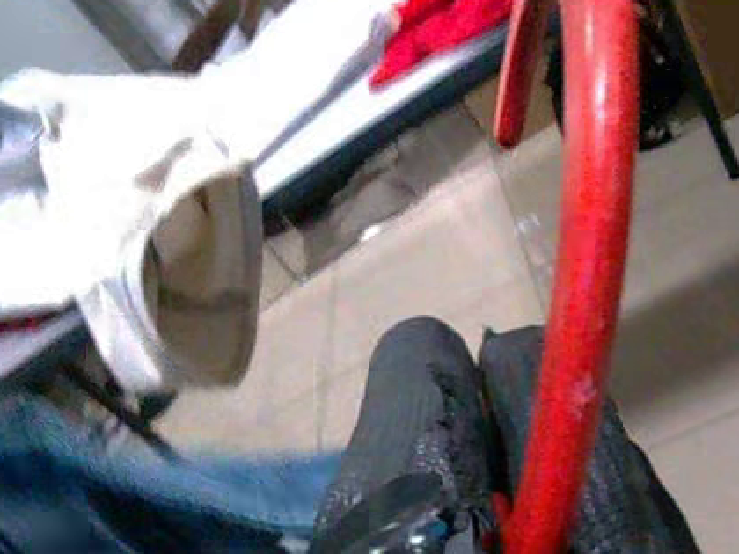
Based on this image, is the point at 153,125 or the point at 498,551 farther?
the point at 153,125

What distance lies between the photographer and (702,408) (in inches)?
37.74

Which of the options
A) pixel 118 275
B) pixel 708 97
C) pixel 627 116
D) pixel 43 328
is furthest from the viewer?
pixel 708 97

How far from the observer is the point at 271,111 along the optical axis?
1.996 ft

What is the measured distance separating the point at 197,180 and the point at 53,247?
0.697 feet

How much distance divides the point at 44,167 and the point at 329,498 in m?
0.570

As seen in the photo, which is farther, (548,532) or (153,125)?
(153,125)

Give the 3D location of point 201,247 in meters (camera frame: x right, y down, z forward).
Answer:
(-0.114, -0.020, 0.495)

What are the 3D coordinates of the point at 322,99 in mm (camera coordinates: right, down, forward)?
(-37, -147, 595)

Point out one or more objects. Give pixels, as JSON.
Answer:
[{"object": "red plastic hanger", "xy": [574, 227]}]

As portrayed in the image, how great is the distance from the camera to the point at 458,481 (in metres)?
0.060

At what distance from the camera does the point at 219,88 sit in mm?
680

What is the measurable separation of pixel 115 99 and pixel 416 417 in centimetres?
65.8

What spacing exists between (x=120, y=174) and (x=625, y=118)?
0.525 m

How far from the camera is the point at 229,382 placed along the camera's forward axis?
1.811 ft

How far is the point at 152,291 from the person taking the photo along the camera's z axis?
0.465 m

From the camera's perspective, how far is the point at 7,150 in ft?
2.360

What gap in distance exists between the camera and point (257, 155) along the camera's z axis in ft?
1.925
